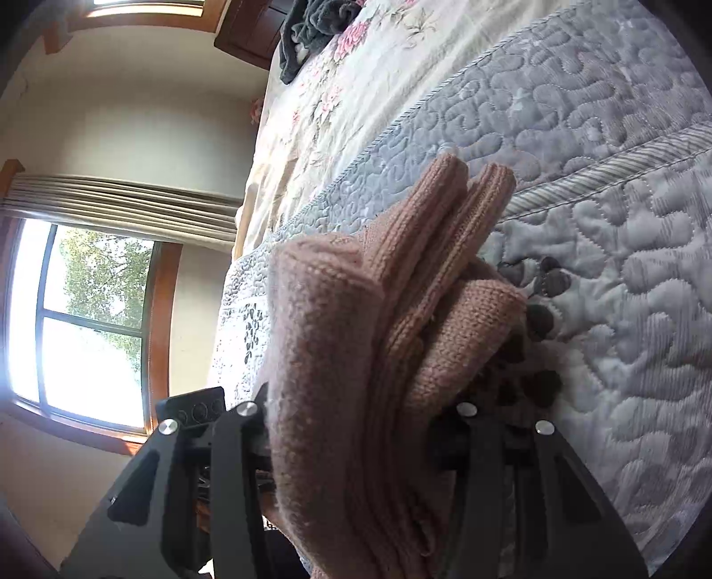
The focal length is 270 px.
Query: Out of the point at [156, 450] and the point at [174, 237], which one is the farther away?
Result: the point at [174, 237]
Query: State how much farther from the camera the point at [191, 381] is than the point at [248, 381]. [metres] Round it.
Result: 0.8m
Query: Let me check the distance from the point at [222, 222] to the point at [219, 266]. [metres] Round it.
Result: 0.3m
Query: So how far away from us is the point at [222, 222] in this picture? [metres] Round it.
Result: 1.5m
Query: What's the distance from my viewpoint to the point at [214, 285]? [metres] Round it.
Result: 1.6m
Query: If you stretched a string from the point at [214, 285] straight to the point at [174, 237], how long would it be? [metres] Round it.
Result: 0.4m
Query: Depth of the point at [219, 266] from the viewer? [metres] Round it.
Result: 1.6m
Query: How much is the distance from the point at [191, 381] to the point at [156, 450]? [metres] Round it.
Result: 1.8m
